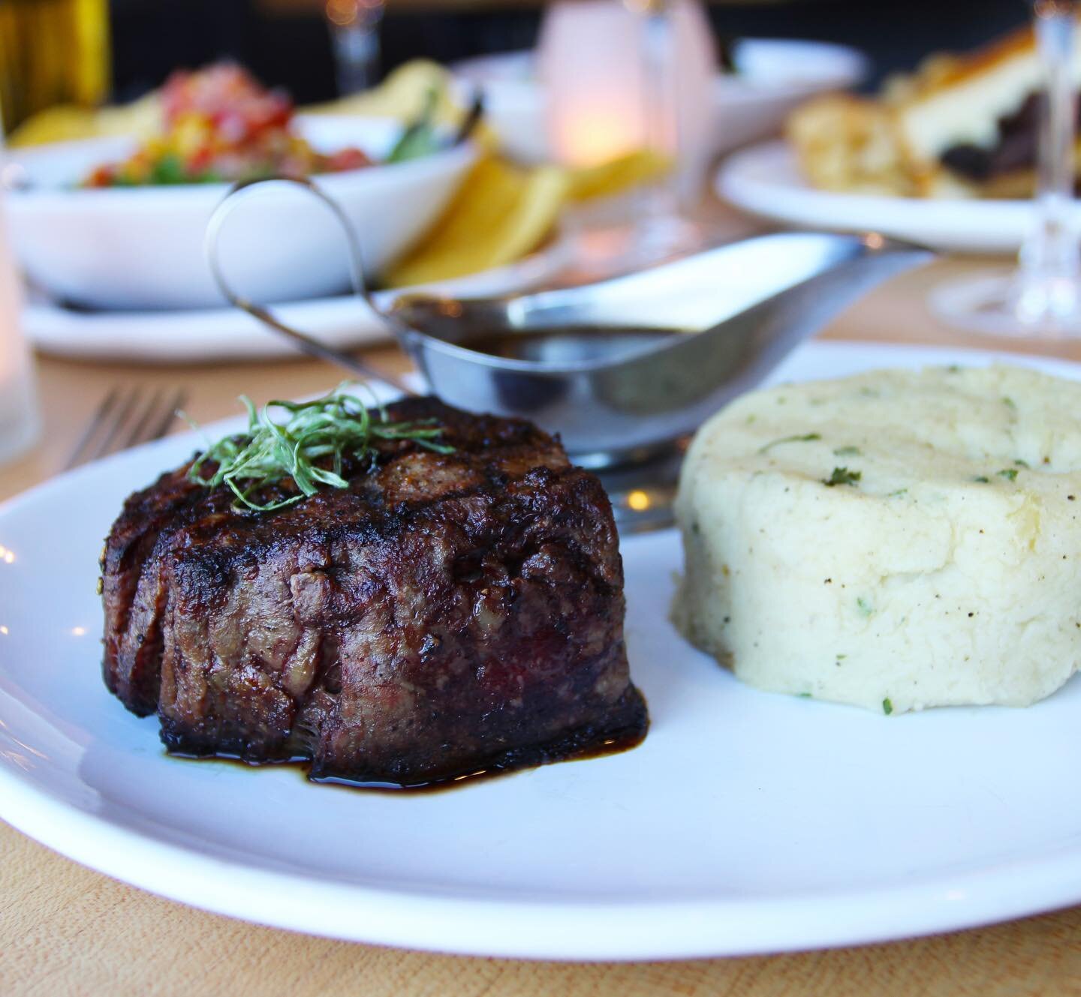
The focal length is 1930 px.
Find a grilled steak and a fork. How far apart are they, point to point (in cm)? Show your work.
Grilled steak: pixel (380, 611), depth ≈ 34.8 cm
Fork: pixel (125, 422), depth ≈ 50.9 cm
Offset in the image plane ≈ 9.0 cm
Depth offset = 50.9 - 34.8 = 16.1 cm
Total distance = sqrt(offset in the image plane^2 + depth offset^2) = sqrt(9.0^2 + 16.1^2) = 18.4 cm
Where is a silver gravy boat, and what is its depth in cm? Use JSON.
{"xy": [623, 343], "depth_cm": 46.4}
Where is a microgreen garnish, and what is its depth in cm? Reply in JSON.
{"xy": [305, 445], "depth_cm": 37.8}
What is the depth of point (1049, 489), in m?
0.37
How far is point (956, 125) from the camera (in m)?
0.69
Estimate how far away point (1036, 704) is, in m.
0.37
